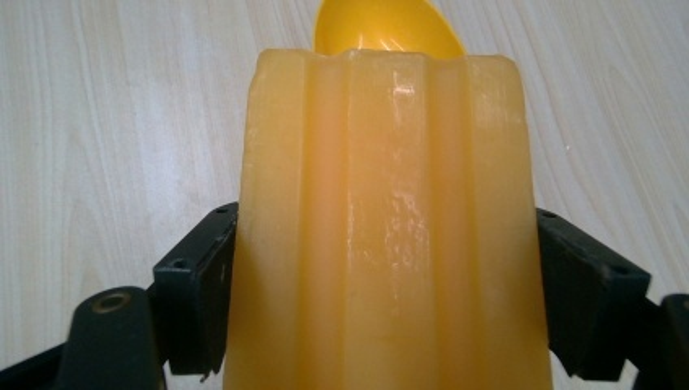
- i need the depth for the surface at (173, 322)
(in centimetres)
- The distance between the lens and the surface at (173, 322) is 6.7 cm.
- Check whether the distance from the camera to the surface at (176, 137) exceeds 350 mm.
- no
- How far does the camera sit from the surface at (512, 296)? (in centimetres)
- The camera sees the surface at (512, 296) at a depth of 7.7 cm.
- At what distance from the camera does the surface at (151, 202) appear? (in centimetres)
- In this image, the depth of the surface at (151, 202) is roughly 20.8 cm.
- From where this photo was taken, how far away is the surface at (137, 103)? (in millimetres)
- The surface at (137, 103) appears at a camera distance of 220 mm.
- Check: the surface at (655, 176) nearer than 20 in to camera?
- yes
